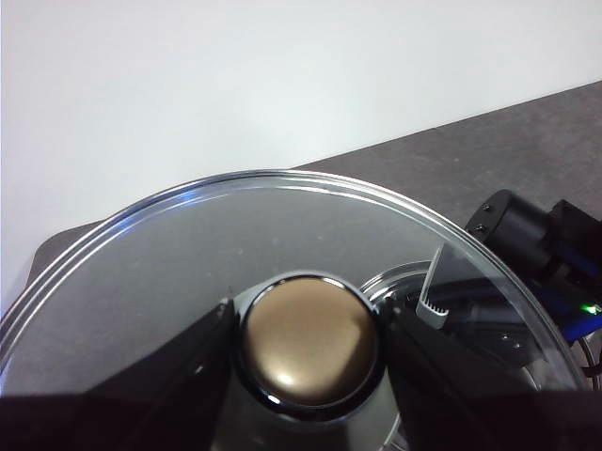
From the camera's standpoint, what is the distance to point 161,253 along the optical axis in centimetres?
17.8

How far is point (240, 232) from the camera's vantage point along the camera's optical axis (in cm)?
18.5

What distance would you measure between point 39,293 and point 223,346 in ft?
0.297

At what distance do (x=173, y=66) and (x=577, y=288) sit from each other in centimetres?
67.8

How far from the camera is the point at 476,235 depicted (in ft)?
1.025

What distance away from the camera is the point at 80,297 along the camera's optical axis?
0.164 m

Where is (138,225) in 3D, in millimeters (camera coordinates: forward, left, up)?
(175, 69, 0)

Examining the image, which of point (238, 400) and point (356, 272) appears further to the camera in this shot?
point (356, 272)

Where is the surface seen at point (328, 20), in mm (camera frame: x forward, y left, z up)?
(745, -36, 358)

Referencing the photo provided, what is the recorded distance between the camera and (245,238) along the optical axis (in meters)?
0.185

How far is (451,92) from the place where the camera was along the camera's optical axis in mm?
902

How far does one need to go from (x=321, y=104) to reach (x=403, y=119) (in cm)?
19.1

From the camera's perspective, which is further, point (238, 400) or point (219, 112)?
point (219, 112)

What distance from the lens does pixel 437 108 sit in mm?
918

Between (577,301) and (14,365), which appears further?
(577,301)

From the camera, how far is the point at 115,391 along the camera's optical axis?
7.9cm

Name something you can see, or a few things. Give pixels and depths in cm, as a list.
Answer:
- lid [187, 254]: 18.1 cm

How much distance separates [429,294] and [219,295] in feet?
0.299
